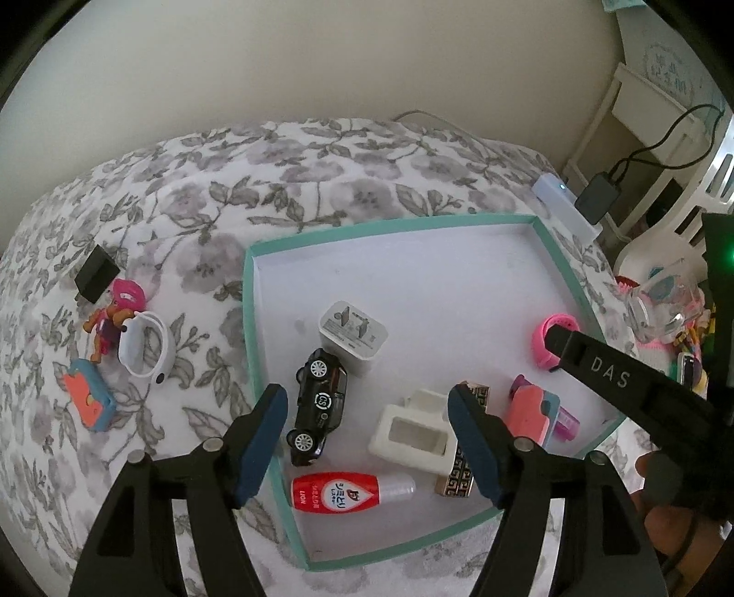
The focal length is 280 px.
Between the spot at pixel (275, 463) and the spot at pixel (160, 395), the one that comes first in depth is the spot at pixel (275, 463).
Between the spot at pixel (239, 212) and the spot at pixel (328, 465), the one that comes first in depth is the spot at pixel (328, 465).
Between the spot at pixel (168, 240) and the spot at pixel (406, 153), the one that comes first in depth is the spot at pixel (168, 240).
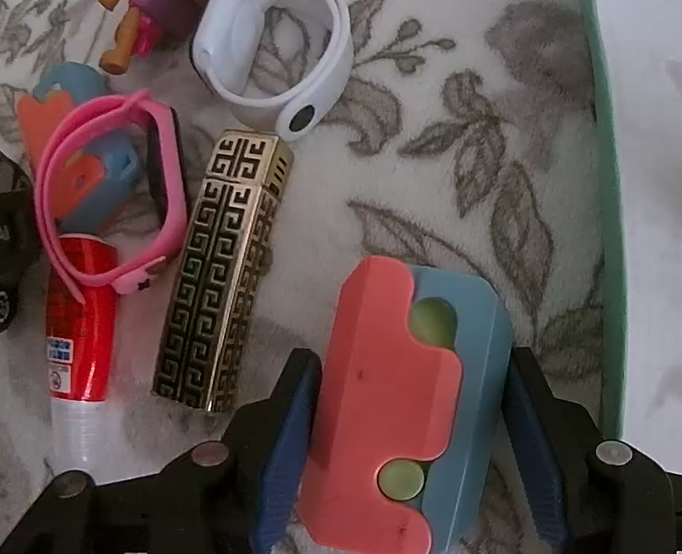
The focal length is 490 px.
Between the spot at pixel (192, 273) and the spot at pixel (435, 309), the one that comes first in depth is the spot at pixel (435, 309).
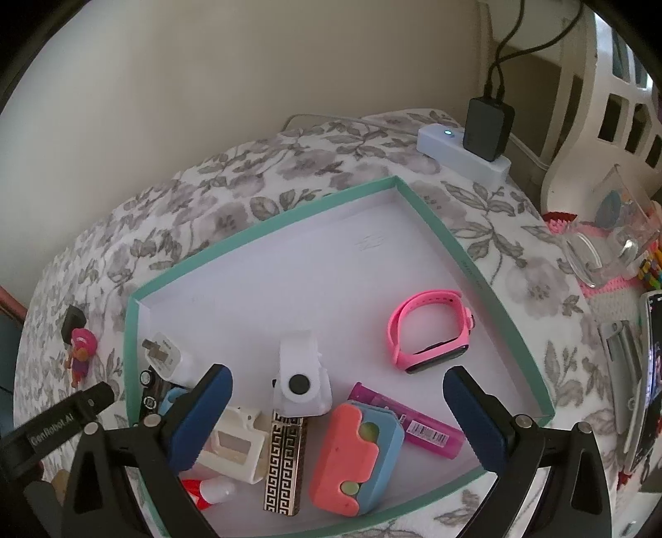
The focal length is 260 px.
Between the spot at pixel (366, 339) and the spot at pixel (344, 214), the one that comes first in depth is the spot at pixel (366, 339).
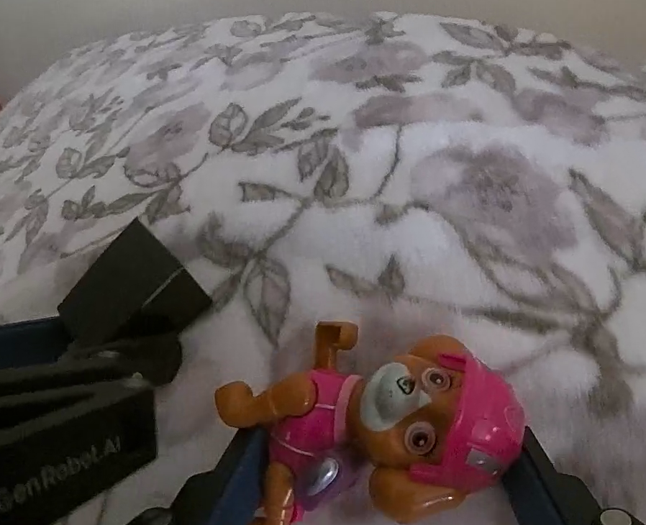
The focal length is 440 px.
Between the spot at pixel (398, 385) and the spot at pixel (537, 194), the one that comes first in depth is the spot at pixel (398, 385).
